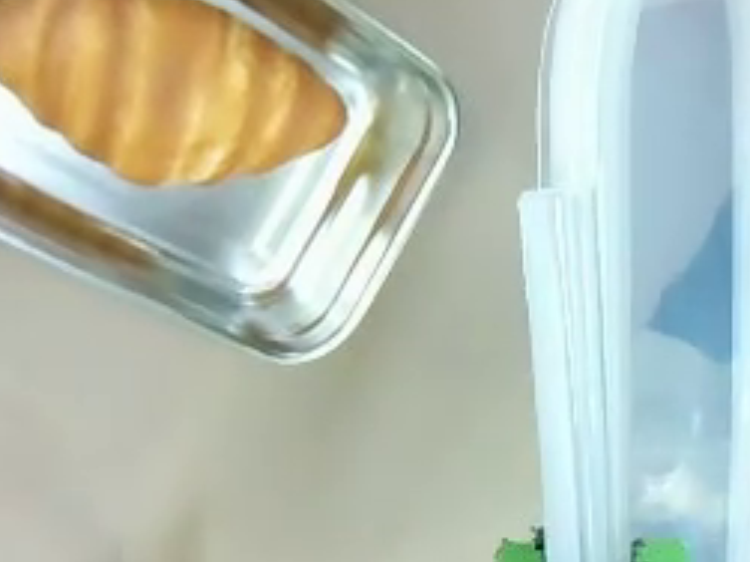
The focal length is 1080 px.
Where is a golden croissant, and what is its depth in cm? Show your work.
Position in the image: (147, 79)
Edges: (102, 161), (201, 1)
Size in pixels = sqrt((201 - 102)**2 + (161 - 1)**2) = 188 px
Actual size ~ 6.6 cm
Distance = focal length * actual size / size in pixels = 1080 * 6.6 / 188 = 37.9 cm
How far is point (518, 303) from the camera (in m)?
0.52
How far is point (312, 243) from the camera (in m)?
0.45
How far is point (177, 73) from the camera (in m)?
0.36
